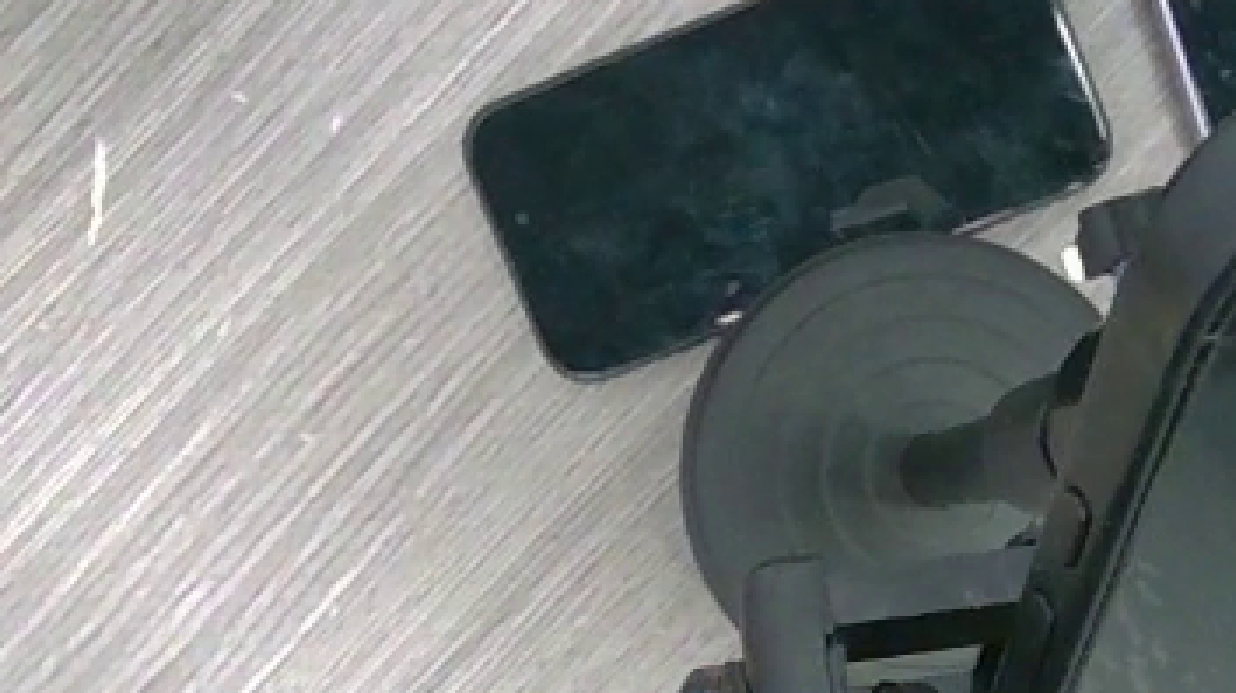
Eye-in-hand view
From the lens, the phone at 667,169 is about 0.36 metres away.
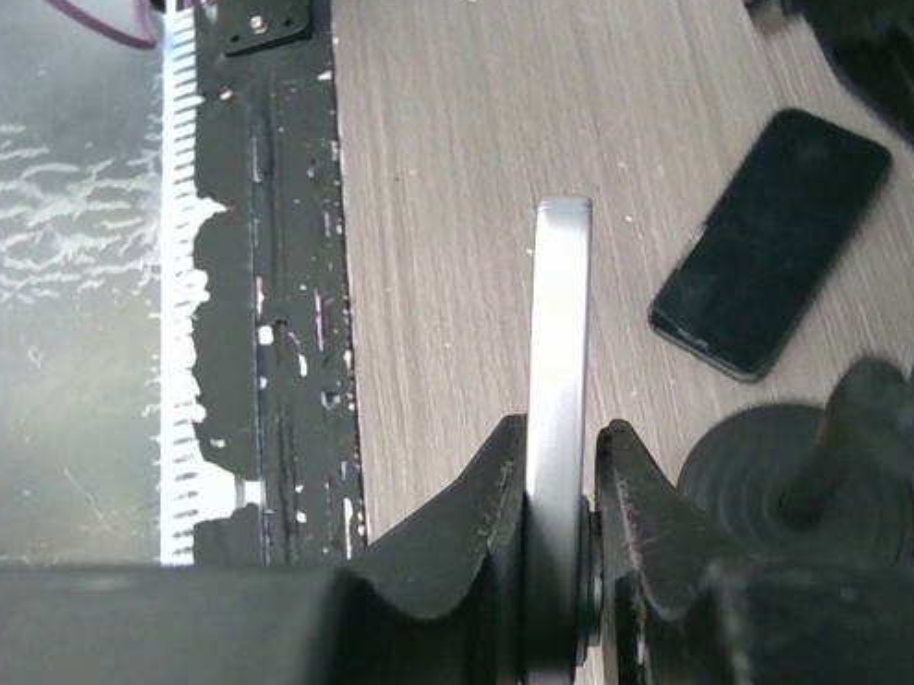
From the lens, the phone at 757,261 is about 0.42 metres away.
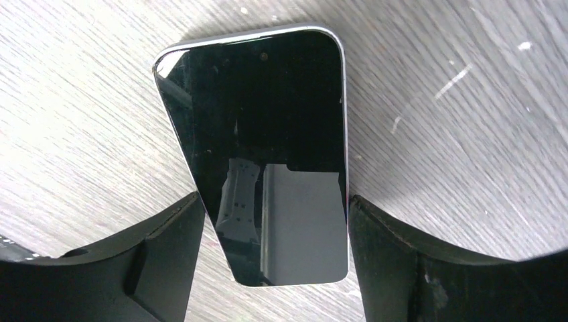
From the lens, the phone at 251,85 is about 0.11 metres away.
